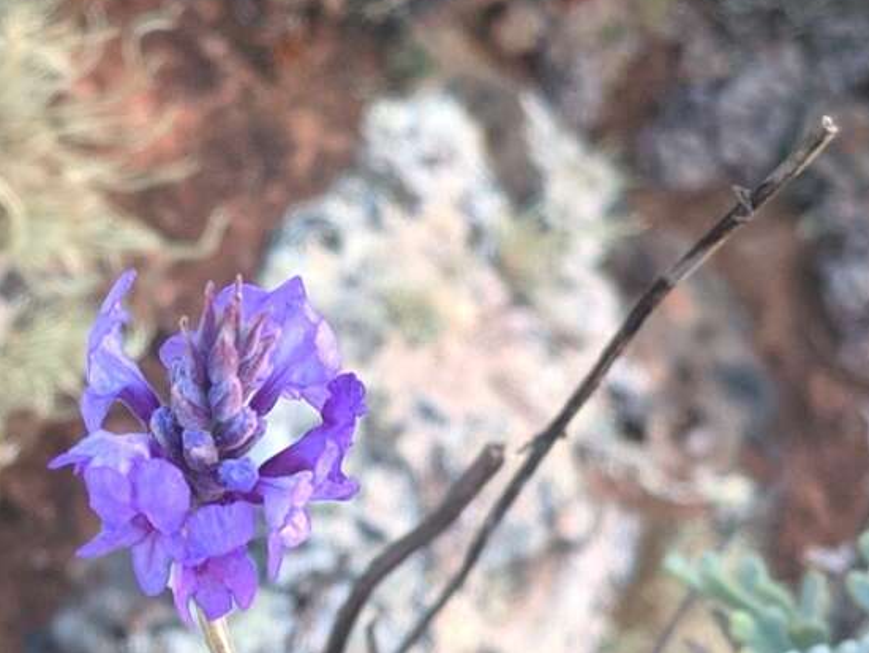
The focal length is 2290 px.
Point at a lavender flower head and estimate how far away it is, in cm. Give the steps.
Location: (212, 441)
Endpoints: (152, 593), (285, 283)
Span in pixels = √((285 - 152)² + (593 - 283)²) = 337 px
Real span ≈ 2.5 cm
Depth = focal length × real span / span in pixels = 2290 × 2.5 / 337 = 17.0 cm
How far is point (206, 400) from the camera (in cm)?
16.9
